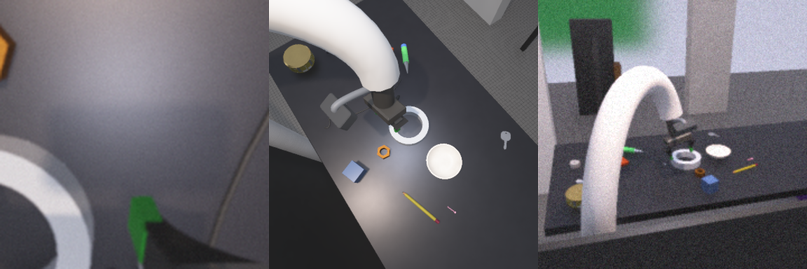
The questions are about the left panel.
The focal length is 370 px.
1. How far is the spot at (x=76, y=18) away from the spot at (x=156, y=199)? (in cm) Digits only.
10.2
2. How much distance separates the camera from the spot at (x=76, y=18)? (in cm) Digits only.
17.8
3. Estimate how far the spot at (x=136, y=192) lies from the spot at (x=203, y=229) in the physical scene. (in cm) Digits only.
4.0
